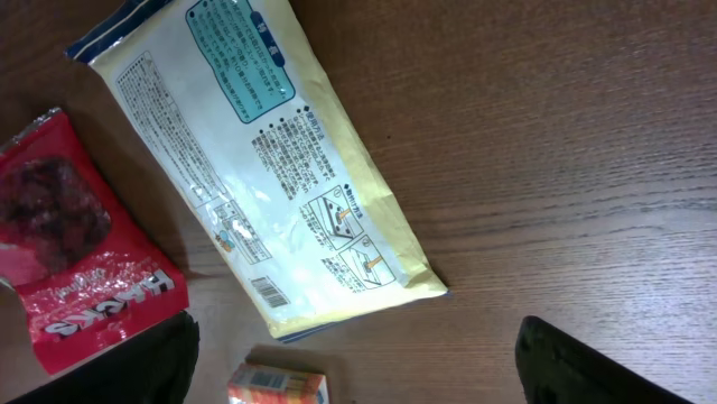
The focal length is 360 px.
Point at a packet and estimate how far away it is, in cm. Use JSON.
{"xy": [207, 67], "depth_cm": 18.3}
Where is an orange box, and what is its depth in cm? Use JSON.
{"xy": [262, 385], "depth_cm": 27.2}
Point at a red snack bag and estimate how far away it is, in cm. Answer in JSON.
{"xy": [98, 284], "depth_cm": 25.7}
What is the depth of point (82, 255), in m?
0.252
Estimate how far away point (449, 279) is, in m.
0.225
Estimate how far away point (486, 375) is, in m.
0.241
